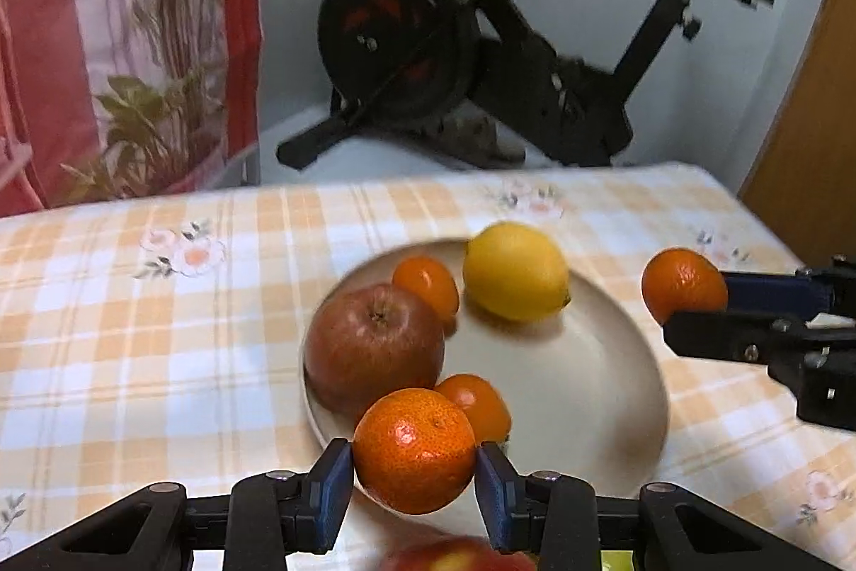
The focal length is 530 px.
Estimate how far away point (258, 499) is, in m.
0.10
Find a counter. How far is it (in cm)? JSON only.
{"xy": [69, 343], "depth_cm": 27.5}
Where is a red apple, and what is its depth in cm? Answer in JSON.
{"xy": [458, 569], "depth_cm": 16.2}
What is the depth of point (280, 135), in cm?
139.4
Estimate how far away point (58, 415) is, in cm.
24.1
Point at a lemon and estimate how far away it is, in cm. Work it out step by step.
Position in the image: (517, 273)
Edge pixels: (462, 277), (569, 269)
Apparent size = √((569 − 462)² + (277 − 269)²) = 107 px
Real size ≈ 6.3 cm
Depth = focal length × real size / apparent size = 530 × 6.3 / 107 = 31.2 cm
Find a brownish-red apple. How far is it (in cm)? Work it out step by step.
Position in the image: (376, 353)
Edge pixels: (333, 413), (410, 291)
Apparent size = √((410 − 333)² + (413 − 291)²) = 144 px
Real size ≈ 6.7 cm
Depth = focal length × real size / apparent size = 530 × 6.7 / 144 = 24.7 cm
